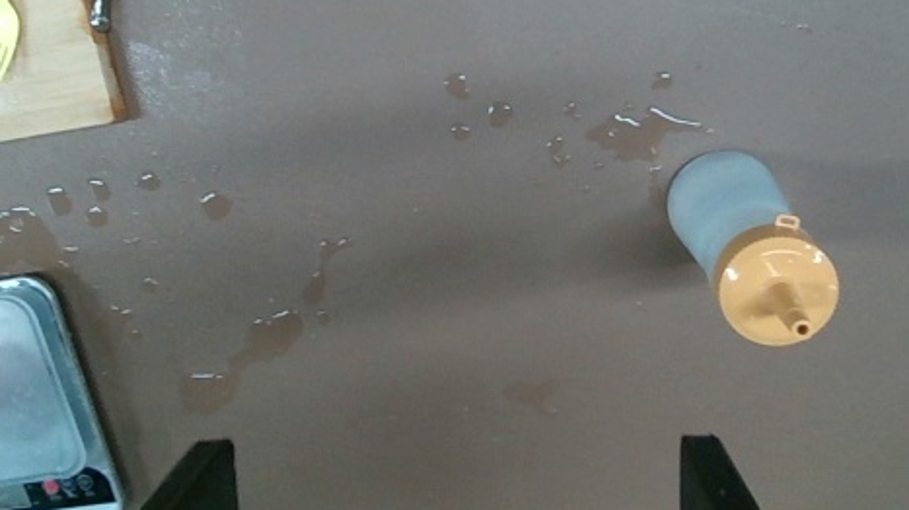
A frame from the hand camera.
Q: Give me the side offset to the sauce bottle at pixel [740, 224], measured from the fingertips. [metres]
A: 0.129 m right
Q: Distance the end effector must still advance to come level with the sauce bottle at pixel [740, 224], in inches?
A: 8.6 in
